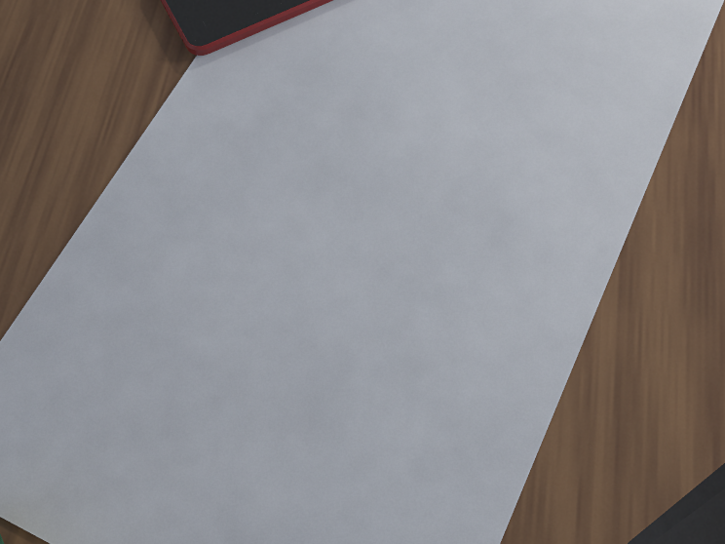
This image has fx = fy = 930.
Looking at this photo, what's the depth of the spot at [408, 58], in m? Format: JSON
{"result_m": 0.570}

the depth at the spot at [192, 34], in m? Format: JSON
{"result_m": 0.575}

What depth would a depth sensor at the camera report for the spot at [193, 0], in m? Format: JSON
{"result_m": 0.587}

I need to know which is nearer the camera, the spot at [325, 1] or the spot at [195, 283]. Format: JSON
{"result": "spot at [195, 283]"}

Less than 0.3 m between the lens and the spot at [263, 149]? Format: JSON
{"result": false}

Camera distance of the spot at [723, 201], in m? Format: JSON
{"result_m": 0.519}

